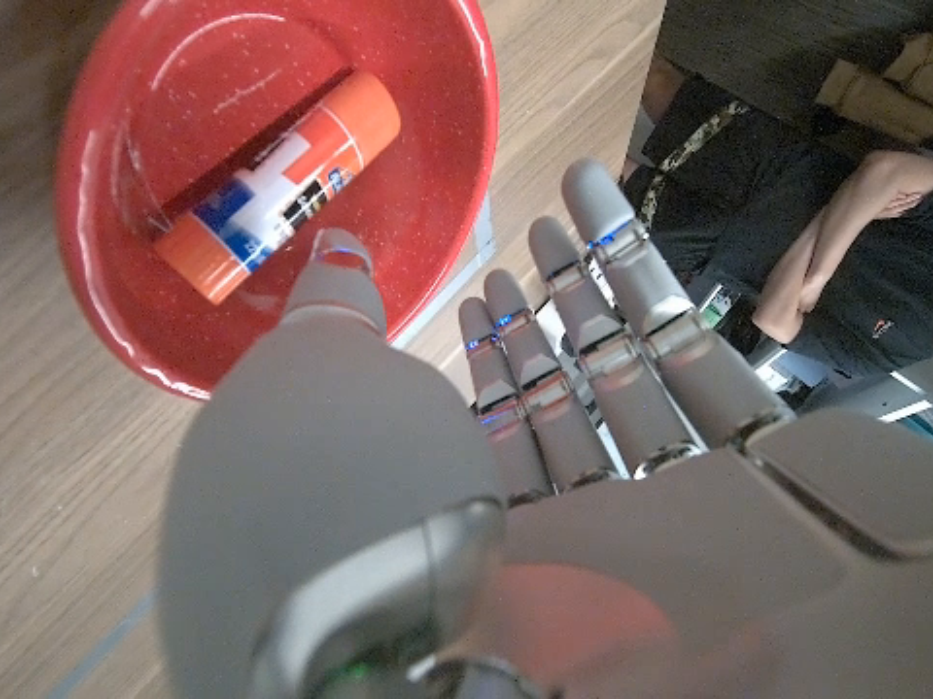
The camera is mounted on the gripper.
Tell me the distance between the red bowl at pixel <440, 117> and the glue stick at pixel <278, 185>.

approximately 3.1 in

